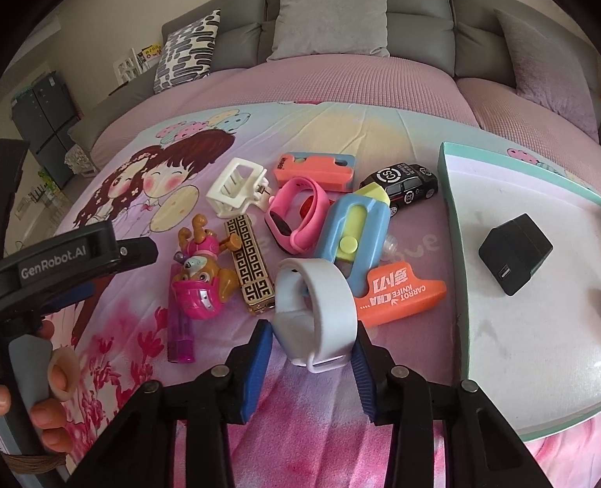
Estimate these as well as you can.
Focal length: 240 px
Say how much deeper pixel (347, 153) sits than pixel (399, 185).
Answer: 6.8 cm
How far away does pixel (436, 407) sit from the point where this was shot?
Answer: 5.6 cm
Between pixel (415, 329) and pixel (119, 175), which is further from where the shot was taken?
Answer: pixel (119, 175)
